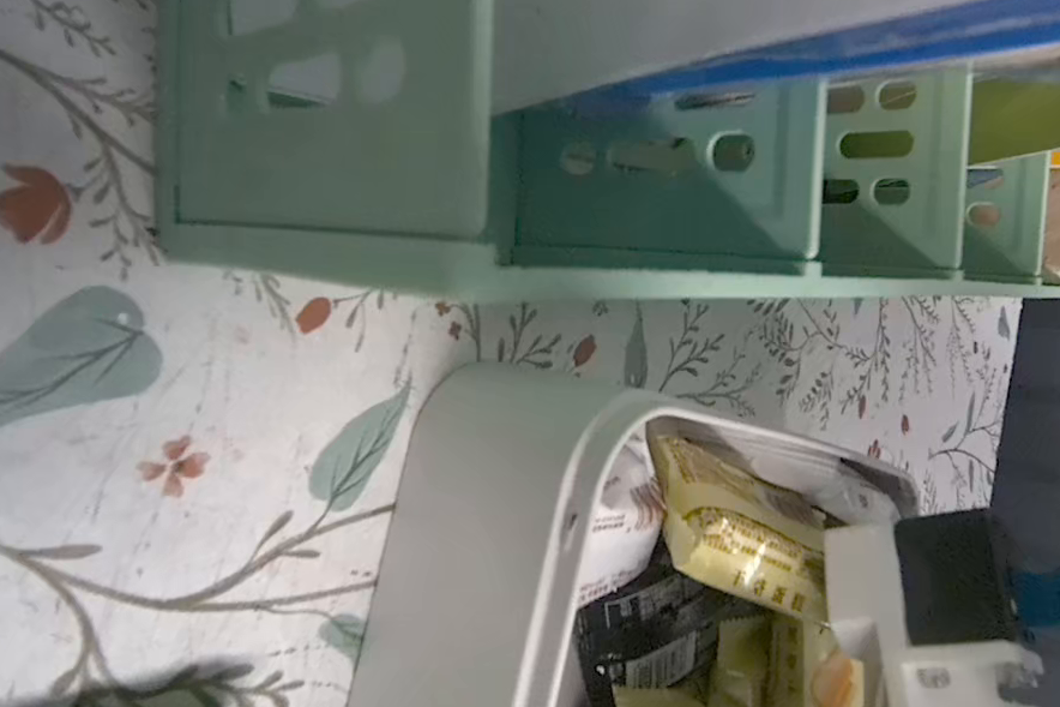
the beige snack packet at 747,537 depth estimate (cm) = 21.9
